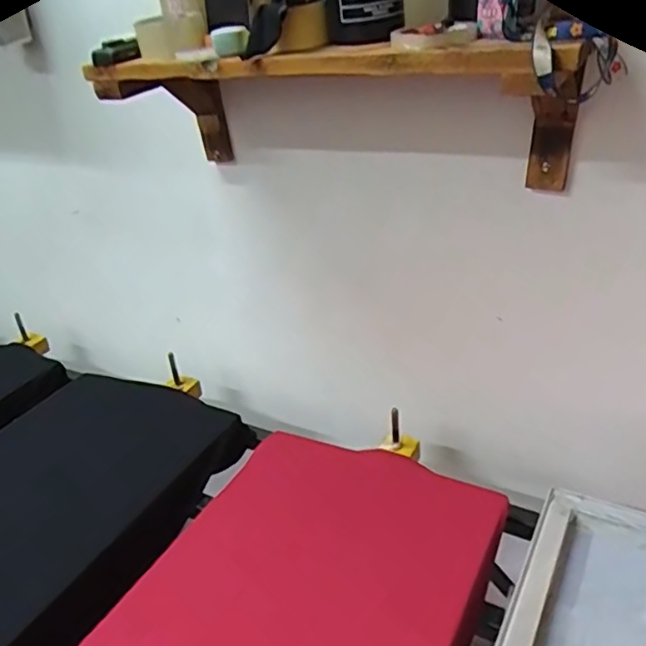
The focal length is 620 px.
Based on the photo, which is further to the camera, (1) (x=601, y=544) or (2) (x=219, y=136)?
(2) (x=219, y=136)

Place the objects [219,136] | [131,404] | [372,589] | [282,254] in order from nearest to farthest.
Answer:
[372,589] < [219,136] < [131,404] < [282,254]

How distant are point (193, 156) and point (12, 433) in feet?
2.039

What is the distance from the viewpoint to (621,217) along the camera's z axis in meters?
0.877

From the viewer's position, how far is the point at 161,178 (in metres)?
1.129

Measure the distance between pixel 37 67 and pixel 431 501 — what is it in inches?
48.14

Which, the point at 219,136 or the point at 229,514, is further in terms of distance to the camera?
the point at 219,136

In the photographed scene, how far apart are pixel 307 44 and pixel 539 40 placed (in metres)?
0.307

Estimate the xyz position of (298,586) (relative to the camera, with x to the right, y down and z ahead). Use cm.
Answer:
(-3.3, 35.7, 84.1)

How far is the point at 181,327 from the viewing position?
1387mm

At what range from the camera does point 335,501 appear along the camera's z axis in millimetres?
983

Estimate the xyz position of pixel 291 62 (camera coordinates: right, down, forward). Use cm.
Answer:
(-3.7, -31.3, 74.4)

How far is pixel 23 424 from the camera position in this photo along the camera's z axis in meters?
1.180

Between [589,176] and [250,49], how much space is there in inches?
18.79

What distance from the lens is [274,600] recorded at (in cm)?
82.8

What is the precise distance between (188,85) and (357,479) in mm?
715

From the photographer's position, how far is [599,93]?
0.771 metres

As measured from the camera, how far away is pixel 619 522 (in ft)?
2.714

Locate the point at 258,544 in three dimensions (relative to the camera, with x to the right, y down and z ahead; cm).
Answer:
(-9.2, 31.6, 88.9)

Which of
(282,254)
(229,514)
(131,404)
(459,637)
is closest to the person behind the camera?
(459,637)

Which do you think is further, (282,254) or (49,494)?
(282,254)

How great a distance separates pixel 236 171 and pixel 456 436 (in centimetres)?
67.3

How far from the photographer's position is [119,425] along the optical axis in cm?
125.1
